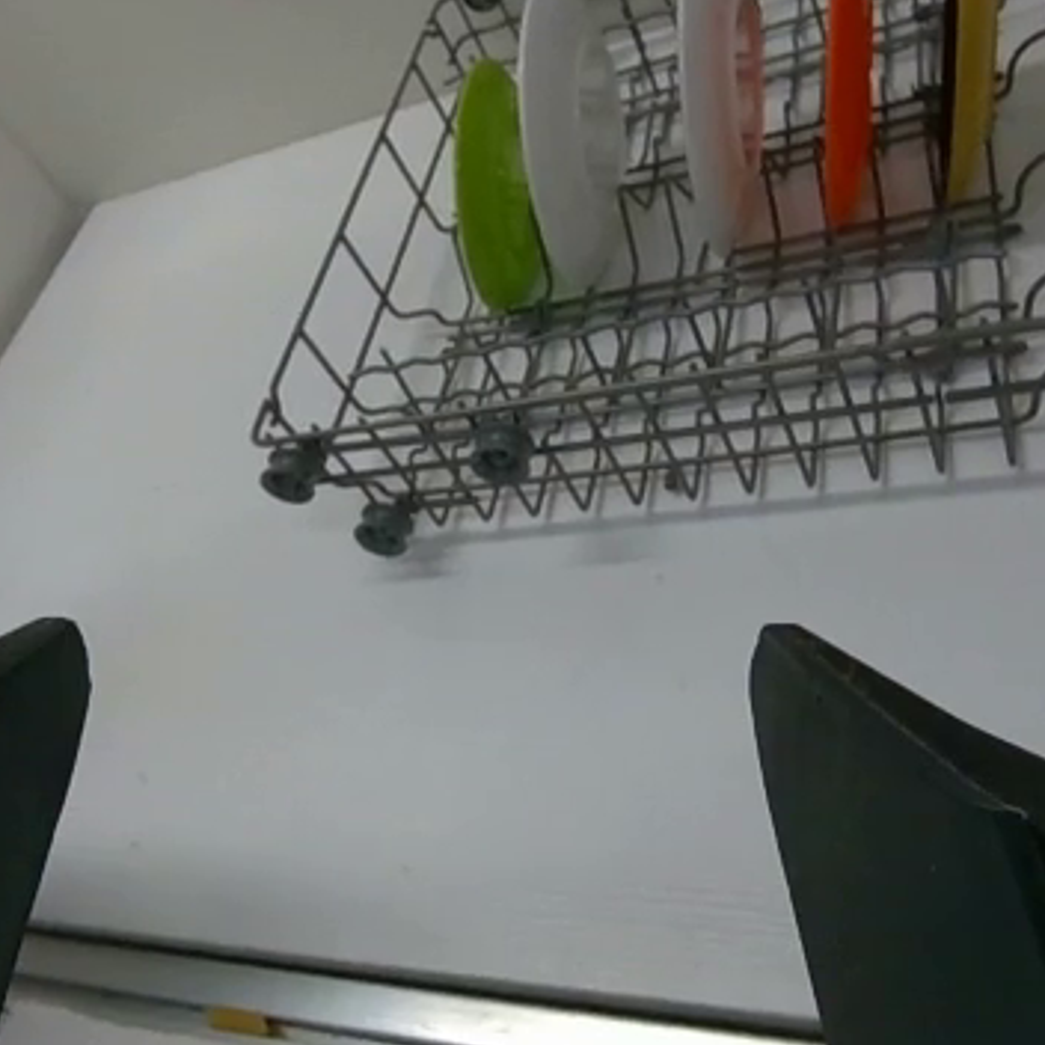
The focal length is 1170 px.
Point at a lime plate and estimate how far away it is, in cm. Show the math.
Pixel: (500, 185)
Opposite edges: (469, 69), (512, 311)
Apparent size = √((512 - 469)² + (311 - 69)²) = 246 px
True size ≈ 14.2 cm
Distance = focal length · true size / apparent size = 1170 · 14.2 / 246 = 67.5 cm
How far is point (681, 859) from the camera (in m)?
0.474
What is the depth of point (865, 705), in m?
0.110
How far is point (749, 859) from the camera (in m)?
0.461
